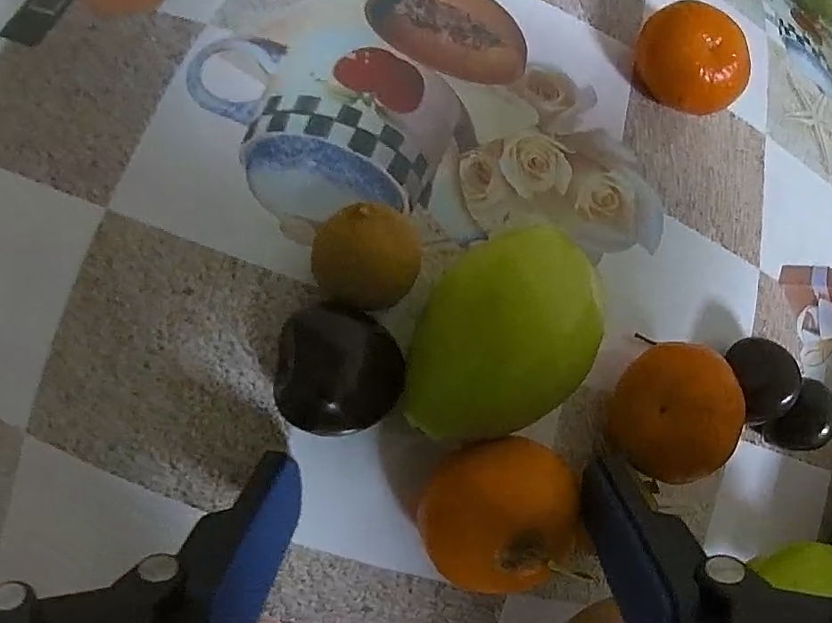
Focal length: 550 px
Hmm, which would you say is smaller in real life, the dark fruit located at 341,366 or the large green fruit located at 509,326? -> The dark fruit.
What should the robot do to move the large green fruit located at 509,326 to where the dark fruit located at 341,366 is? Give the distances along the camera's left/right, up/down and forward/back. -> Left by 34 mm, down by 8 mm, forward by 0 mm.
